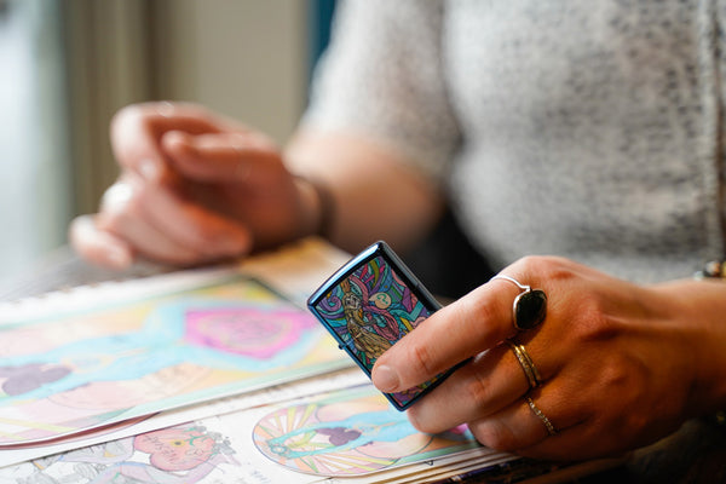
Q1. Looking at this photo, what's the depth of the gold band ring @ column 525, row 364, in cm? Roughly is fine. Spell it out.
A1. Thirty-nine centimetres.

Q2. how far between the rectangular metal lighter @ column 374, row 310 and the gold band ring @ column 525, row 364
Measure in cm. Roughly is fine. Spell it out.
A2. Six centimetres.

Q3. Who is nearer to the camera, the bracelet @ column 324, row 208 or the silver ring @ column 526, row 305?
A3. The silver ring.

